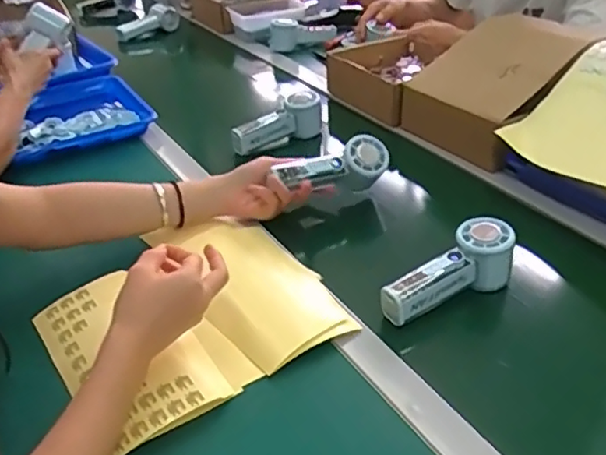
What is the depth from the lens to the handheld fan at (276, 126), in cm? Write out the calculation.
Edge pixels: (231, 135), (321, 110)
Physical span parallel to the image plane ≈ 14.3 cm
Span in the image = √((321 − 231)² + (135 − 110)²) = 93 px
Focal length ≈ 610 px
Distance from the camera = focal length × physical span ÷ span in the image = 610 × 14.3 ÷ 93 = 93.8 cm
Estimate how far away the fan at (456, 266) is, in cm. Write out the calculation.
Edge pixels: (380, 292), (516, 241)
Physical span parallel to the image plane ≈ 14.6 cm
Span in the image = √((516 − 380)² + (292 − 241)²) = 145 px
Distance from the camera = focal length × physical span ÷ span in the image = 610 × 14.6 ÷ 145 = 61.4 cm
